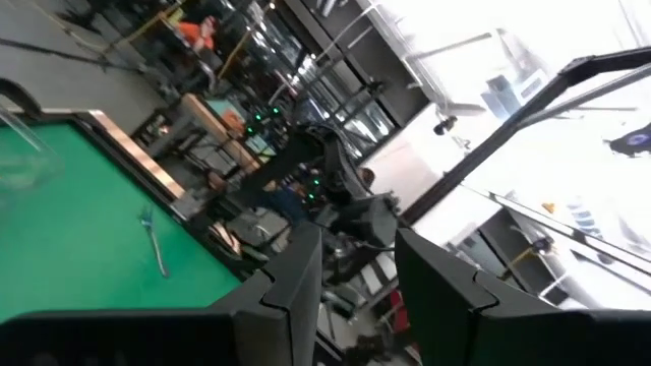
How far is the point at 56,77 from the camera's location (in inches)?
97.53

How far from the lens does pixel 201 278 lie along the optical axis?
2.345 ft

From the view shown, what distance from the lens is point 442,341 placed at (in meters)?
0.072

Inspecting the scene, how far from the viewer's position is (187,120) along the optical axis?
2.060 meters

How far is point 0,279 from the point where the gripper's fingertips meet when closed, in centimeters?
48.6

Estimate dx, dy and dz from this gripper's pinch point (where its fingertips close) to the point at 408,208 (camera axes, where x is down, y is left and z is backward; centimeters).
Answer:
(4.2, -20.3, -77.6)

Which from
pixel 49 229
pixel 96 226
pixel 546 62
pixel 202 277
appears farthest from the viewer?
pixel 546 62

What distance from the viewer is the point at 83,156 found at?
2.213 feet

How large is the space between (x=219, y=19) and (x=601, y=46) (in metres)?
4.022

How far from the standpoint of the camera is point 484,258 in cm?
460.1

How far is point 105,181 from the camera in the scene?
2.221 feet

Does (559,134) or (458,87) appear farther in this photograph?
(458,87)

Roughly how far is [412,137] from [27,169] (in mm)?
4525

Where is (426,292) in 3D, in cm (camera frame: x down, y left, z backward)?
(2.6, -2.4, -8.0)

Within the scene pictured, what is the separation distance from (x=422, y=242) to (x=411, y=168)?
15.537 ft

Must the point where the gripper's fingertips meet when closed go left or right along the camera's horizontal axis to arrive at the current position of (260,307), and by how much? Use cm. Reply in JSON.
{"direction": "left", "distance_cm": 2.2}

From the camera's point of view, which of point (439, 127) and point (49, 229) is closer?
point (49, 229)

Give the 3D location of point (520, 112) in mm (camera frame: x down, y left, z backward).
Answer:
(-193, -499, -853)

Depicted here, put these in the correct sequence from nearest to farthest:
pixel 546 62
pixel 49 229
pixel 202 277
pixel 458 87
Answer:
1. pixel 49 229
2. pixel 202 277
3. pixel 546 62
4. pixel 458 87

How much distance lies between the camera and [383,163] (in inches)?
185.23

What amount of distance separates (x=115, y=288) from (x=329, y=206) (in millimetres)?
353

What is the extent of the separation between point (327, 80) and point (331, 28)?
0.706 meters

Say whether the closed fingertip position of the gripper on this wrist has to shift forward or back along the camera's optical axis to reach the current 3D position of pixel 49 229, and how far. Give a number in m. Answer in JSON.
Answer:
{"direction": "forward", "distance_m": 0.373}

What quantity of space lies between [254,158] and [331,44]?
3056 millimetres

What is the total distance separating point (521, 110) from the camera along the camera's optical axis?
2.816 ft

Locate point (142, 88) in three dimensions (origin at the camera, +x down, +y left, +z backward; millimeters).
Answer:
(-1146, 2191, -3851)

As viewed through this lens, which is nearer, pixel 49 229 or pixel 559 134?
pixel 49 229
